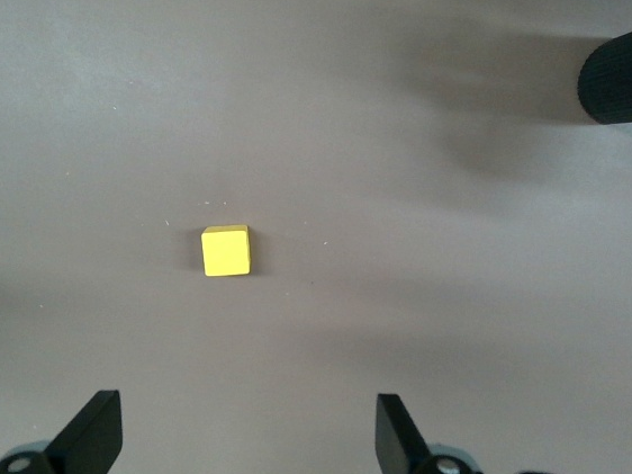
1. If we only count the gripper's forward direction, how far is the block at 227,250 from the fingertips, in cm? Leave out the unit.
32.1
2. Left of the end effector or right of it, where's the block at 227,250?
left
